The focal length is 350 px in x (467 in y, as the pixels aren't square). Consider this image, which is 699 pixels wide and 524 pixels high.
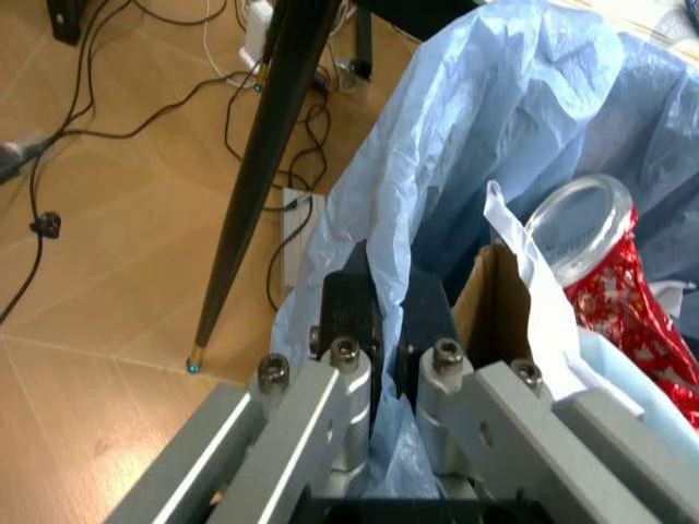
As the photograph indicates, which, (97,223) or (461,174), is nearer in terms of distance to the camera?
(461,174)

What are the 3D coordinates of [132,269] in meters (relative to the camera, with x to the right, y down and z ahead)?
(-0.504, 0.004, 0.826)

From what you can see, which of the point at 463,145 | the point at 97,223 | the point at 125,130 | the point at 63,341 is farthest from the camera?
the point at 125,130

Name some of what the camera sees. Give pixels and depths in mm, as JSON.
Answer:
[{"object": "red wrapper", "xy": [611, 296], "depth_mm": 150}]

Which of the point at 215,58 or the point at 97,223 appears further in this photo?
the point at 215,58

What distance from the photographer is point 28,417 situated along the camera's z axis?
65.3cm

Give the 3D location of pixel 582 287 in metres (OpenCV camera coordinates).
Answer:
(0.100, 0.007, 0.151)

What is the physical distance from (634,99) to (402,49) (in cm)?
171.9

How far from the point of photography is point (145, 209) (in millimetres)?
894

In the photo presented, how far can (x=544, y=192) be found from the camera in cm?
16.0

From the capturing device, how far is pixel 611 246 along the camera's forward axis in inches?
5.50

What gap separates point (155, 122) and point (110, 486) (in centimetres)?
71.1

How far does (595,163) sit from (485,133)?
0.196ft

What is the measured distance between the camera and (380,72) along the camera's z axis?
5.098 feet

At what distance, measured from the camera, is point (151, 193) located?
91.5 centimetres

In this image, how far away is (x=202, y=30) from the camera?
1215 mm

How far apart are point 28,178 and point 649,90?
3.583ft

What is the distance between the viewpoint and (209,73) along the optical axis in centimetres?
115.1
